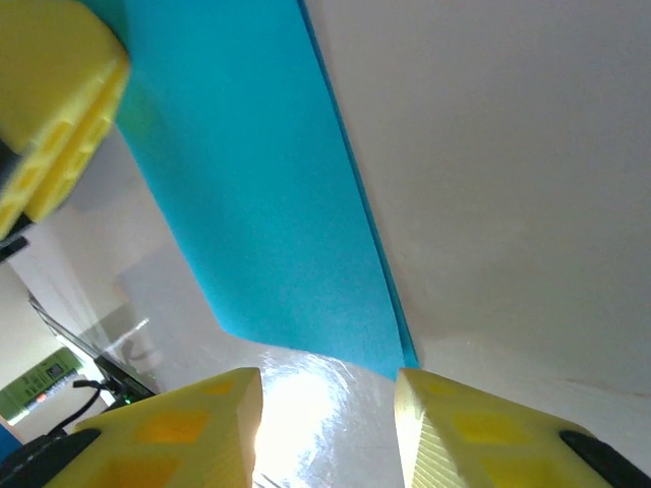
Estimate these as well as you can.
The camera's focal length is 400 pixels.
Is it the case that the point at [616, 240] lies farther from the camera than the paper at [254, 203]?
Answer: no
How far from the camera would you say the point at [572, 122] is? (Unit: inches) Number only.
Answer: 2.4
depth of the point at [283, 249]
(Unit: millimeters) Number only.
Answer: 127
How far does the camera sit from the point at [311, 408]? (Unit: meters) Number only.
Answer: 0.182
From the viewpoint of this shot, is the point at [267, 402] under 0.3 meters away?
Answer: yes
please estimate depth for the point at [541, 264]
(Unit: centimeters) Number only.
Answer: 7.7
